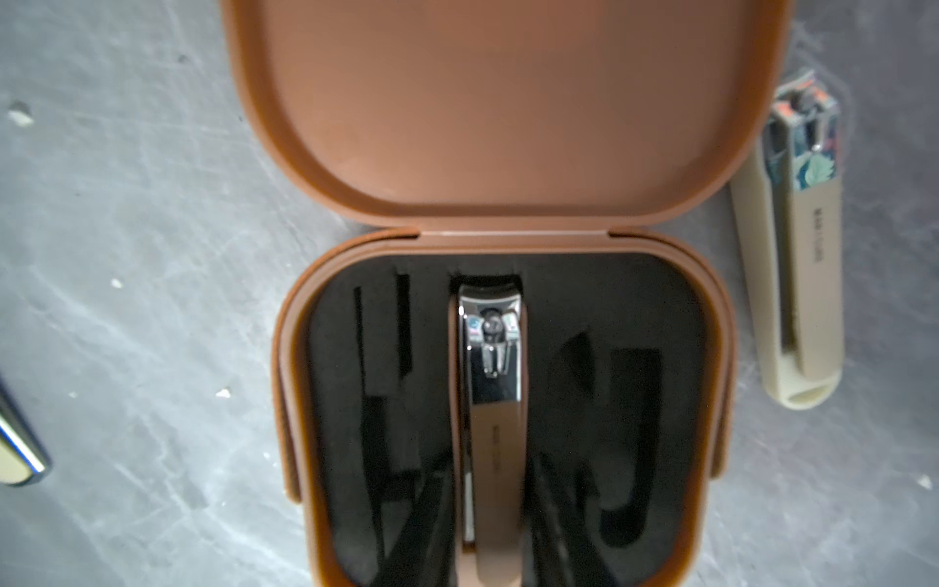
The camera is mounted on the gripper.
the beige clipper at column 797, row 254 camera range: 7.5 centimetres
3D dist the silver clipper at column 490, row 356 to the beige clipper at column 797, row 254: 7.4 centimetres
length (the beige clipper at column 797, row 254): 7.5 centimetres
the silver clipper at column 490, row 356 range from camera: 6.7 centimetres
